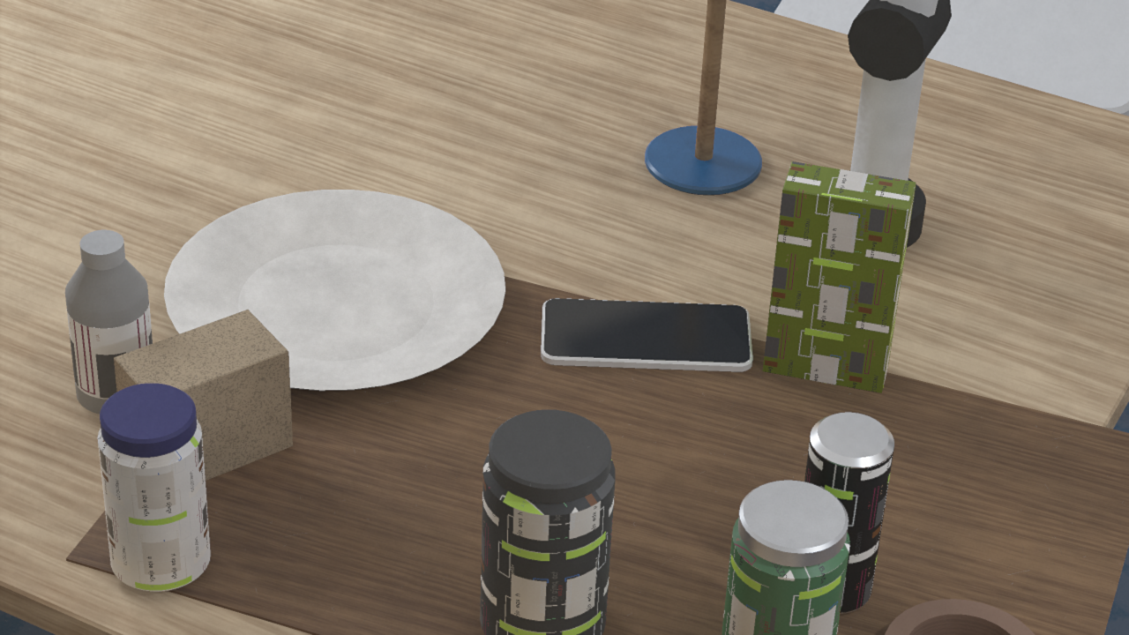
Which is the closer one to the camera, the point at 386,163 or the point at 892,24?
the point at 892,24

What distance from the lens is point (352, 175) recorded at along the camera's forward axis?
1961 mm

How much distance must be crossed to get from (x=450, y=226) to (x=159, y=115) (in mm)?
312

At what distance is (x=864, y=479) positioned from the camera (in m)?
1.49

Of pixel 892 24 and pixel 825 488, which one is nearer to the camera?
pixel 825 488

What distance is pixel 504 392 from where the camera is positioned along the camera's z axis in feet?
5.70

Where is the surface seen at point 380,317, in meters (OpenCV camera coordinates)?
(-0.139, 0.000, 1.798)

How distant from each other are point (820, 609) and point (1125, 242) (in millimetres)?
605

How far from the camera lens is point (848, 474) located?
1.49 metres

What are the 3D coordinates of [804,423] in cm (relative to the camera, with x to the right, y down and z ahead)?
(17.3, 7.7, 172.1)

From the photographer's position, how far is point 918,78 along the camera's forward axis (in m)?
1.82

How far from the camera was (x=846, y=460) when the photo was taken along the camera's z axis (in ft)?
4.87

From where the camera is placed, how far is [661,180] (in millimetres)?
1964

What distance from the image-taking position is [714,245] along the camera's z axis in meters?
1.90

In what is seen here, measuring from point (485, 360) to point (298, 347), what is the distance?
0.14m

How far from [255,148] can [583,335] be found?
374 millimetres

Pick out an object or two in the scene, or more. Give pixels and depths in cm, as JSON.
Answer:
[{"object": "jar", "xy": [787, 562], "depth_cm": 142.7}]

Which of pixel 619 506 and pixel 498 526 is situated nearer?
pixel 498 526
